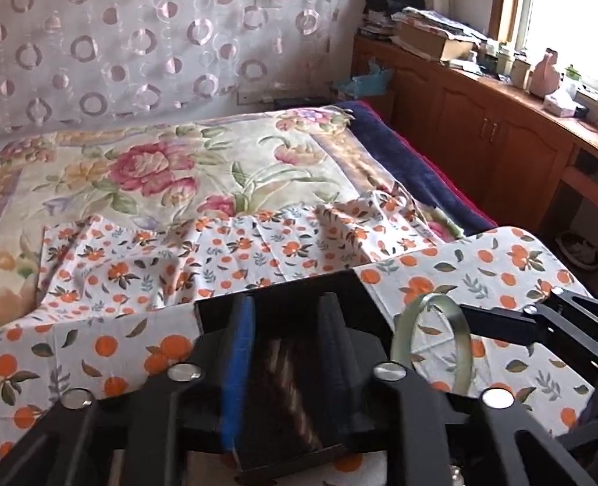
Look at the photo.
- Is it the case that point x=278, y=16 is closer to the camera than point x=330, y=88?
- yes
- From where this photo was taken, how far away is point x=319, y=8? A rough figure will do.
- 1.7 meters
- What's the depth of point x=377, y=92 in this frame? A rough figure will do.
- 1.8 meters
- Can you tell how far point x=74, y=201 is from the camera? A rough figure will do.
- 0.8 meters
